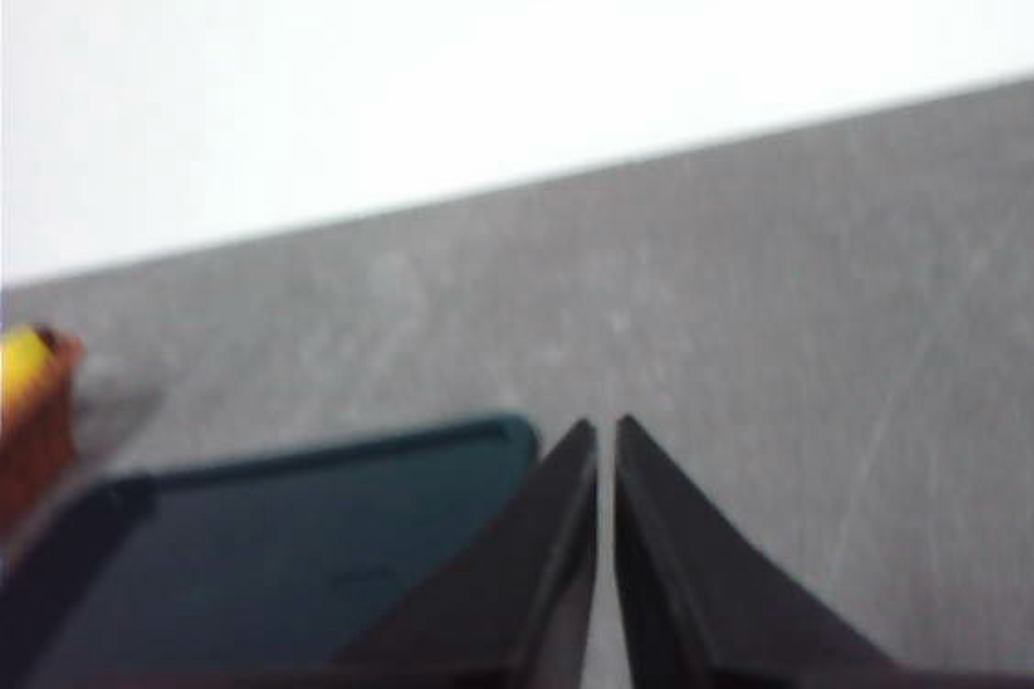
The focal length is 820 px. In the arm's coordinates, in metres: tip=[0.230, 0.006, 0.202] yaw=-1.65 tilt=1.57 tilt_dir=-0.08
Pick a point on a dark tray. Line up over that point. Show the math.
Dark tray: pixel (277, 545)
Spot straight below the gripper: below the picture
Offset right in the picture: about -0.201 m
Offset up in the picture: about 0.211 m
Picture right, in the arm's axes = (cos(yaw), sin(yaw)) = (cos(-1.65), sin(-1.65)) = (-0.079, -0.997)
Picture up, in the arm's axes = (-sin(yaw), cos(yaw)) = (0.997, -0.079)
Move = offset right * picture right + offset up * picture up = -0.201 * (-0.079, -0.997) + 0.211 * (0.997, -0.079) = (0.226, 0.184) m
New position = tip + move = (0.230, 0.006) + (0.226, 0.184) = (0.456, 0.190) m
Length of the move = sqrt(0.226^2 + 0.184^2) = 0.291 m
Lined up to begin with (within 0.02 m)? 0.291 >= 0.02, so no
